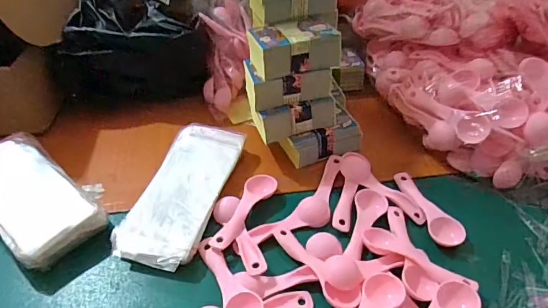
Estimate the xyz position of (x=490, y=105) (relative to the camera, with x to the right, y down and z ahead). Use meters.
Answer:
(0.244, -0.054, 0.480)

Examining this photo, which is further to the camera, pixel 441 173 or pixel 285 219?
pixel 441 173

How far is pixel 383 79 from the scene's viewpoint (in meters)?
0.603

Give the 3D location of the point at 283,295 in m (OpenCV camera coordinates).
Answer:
(0.009, 0.133, 0.400)

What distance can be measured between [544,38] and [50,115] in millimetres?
664

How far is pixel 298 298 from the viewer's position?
39.9 cm

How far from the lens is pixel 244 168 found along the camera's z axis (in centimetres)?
53.2

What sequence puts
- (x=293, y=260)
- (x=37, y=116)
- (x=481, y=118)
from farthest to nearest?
1. (x=37, y=116)
2. (x=481, y=118)
3. (x=293, y=260)

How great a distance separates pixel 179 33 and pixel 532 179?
0.473 metres

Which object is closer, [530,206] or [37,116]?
[530,206]

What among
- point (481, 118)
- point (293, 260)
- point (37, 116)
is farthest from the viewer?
point (37, 116)

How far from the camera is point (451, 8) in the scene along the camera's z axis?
558mm

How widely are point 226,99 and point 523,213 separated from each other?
0.398 m

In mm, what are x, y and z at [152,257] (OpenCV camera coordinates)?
(-119, 101, 418)

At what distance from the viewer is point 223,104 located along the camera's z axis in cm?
60.8

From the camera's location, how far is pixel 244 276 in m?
0.410

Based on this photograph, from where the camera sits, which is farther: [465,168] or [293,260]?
[465,168]

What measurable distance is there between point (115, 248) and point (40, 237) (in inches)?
2.79

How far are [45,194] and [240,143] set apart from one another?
0.717ft

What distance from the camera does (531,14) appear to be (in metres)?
0.549

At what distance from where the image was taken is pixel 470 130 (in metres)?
0.491

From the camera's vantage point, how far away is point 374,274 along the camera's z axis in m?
0.404

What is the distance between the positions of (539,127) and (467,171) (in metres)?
0.094
